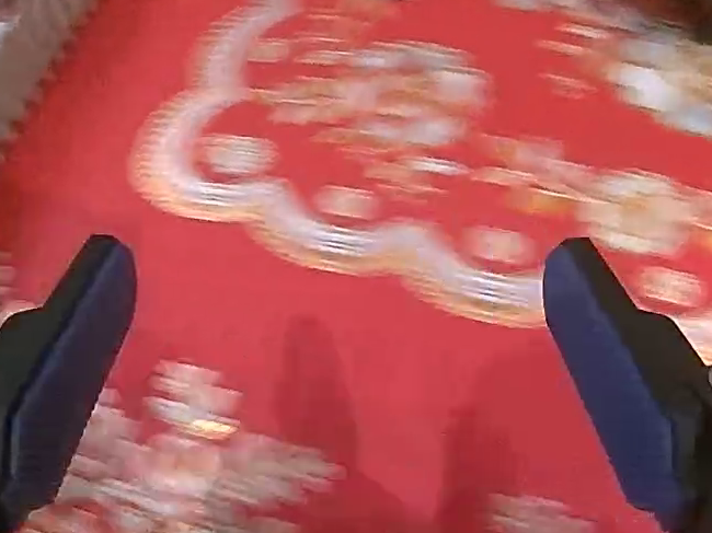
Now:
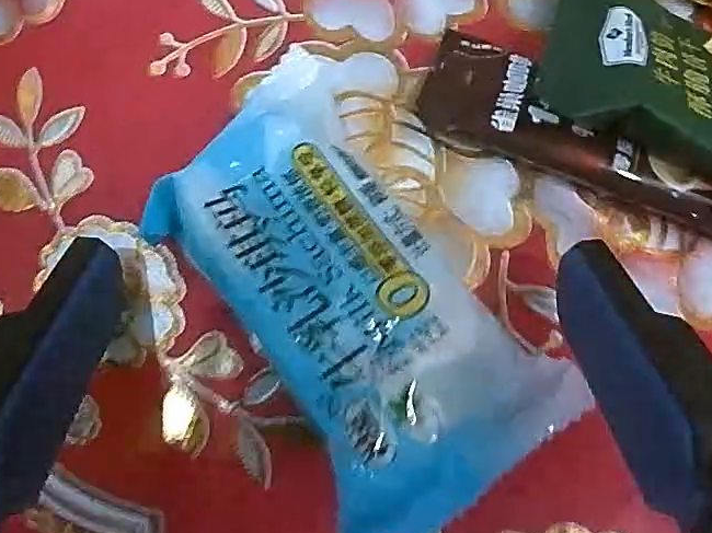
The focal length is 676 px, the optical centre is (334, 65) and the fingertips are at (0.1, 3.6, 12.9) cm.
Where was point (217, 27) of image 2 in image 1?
[577, 58]
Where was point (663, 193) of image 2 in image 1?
out of view
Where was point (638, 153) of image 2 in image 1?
out of view
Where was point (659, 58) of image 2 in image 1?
out of view
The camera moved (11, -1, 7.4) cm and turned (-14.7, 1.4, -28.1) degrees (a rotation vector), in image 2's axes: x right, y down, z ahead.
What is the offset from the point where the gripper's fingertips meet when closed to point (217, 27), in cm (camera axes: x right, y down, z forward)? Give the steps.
Match in image 1: (577, 58)
Lens distortion: small
Corrected for the turn = (577, 58) rotated by (14.7, -1.4, 28.1) degrees = (579, 3)
Disparity in x = 579 - 217 = 362 px
Pixels from centre = 579 - 334 = 245 px
Depth = (focal length · move right - pixels from centre · move ahead) / disparity = (676 · 11 - 245 · 7.4) / 362 = (7436 - 1813) / 362 = 5623 / 362 = 15.5 cm
Right of the camera = (x - centre x) · depth / focal length = (217 - 334) · 15.5 / 676 = -2.7 cm
Down from the camera = (y - centre y) · depth / focal length = (27 - 65) · 15.5 / 676 = -0.9 cm
Offset = (right, down, depth) - fingertips = (-2.7, -0.9, 15.5) - (0.1, 3.6, 12.9) = (-2.8, -4.5, 2.6) cm
Would the fingertips close on that exact spot? no
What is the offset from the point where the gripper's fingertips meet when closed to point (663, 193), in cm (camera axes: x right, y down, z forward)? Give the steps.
Match in image 1: out of view, so can't triangulate
Estimated depth ≈ 12.6 cm
Right of the camera ≈ 6.8 cm
Down from the camera ≈ 2.6 cm
Offset = (right, down, depth) - fingertips = (6.8, 2.6, 12.6) - (0.1, 3.6, 12.9) = (6.7, -1.0, -0.3) cm
Would the fingertips close on that exact spot? no
